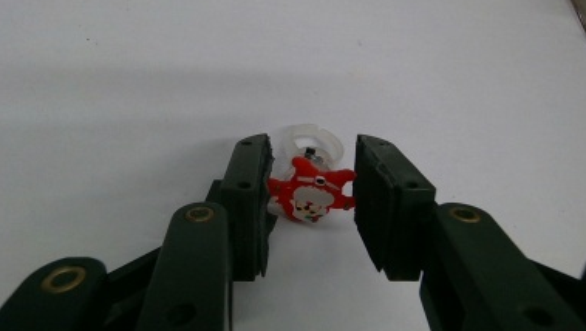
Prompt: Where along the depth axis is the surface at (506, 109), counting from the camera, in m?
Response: around 0.181 metres

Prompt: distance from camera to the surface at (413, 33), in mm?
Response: around 174 millimetres

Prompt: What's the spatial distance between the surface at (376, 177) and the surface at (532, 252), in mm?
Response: around 116 millimetres

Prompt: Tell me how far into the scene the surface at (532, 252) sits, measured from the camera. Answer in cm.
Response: around 15.2 centimetres

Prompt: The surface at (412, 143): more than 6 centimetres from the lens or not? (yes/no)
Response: yes

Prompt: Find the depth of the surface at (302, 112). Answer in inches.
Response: around 5.2 inches

